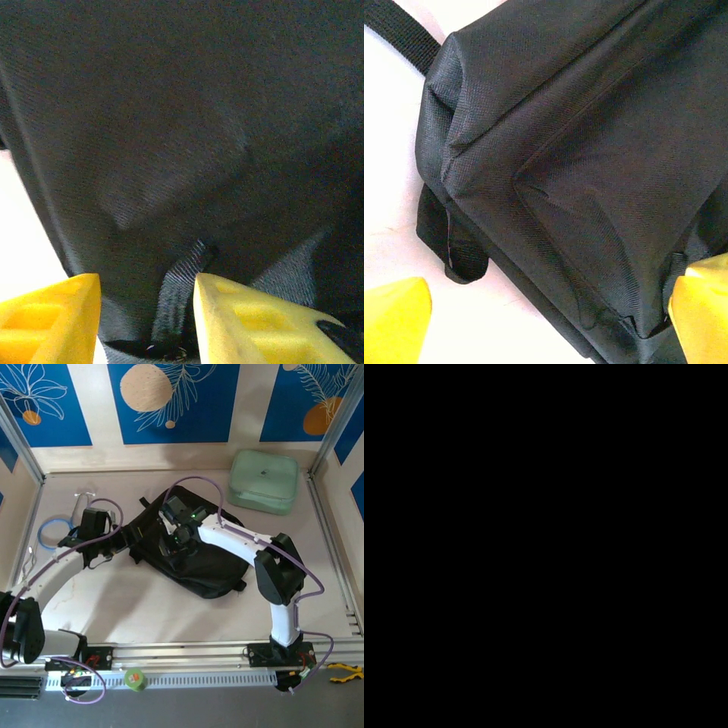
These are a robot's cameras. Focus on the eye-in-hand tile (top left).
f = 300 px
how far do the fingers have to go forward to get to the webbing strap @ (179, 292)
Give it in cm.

0.6 centimeters

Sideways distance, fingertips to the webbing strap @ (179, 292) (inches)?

right by 0.4 inches

